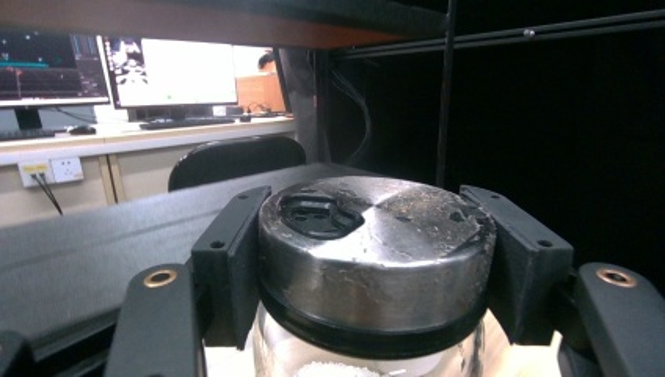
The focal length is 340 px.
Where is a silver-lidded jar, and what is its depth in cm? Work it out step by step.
Pixel: (377, 244)
Opposite edges: (261, 253), (485, 282)
Size in the image = √((485 - 261)² + (282 - 253)²) = 226 px
Real size ≈ 5.1 cm
Distance = focal length · real size / size in the image = 340 · 5.1 / 226 = 7.7 cm
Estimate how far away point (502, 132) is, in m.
1.175
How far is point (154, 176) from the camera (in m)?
1.544
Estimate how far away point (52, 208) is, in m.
1.306
